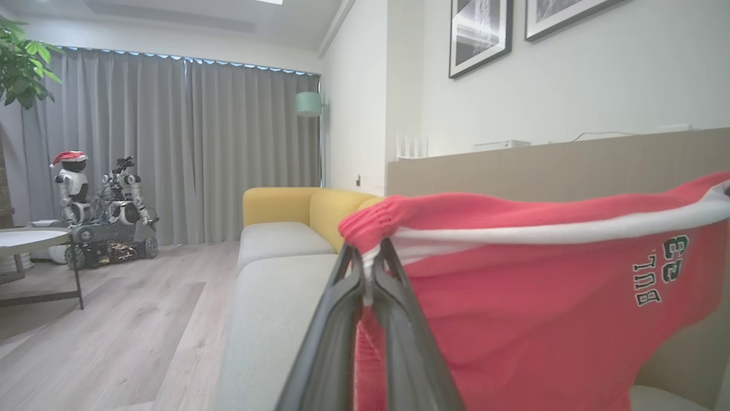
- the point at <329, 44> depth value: 3.15 metres
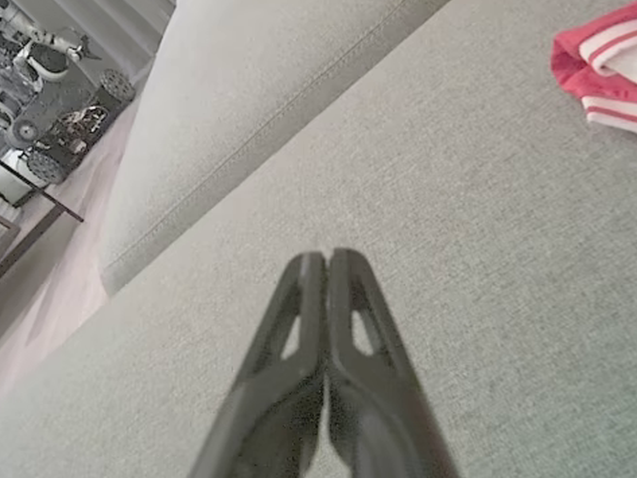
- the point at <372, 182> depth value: 0.34 metres
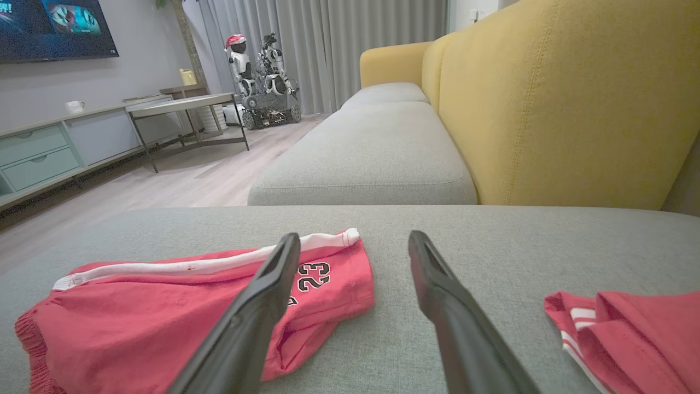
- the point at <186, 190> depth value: 1.67 metres
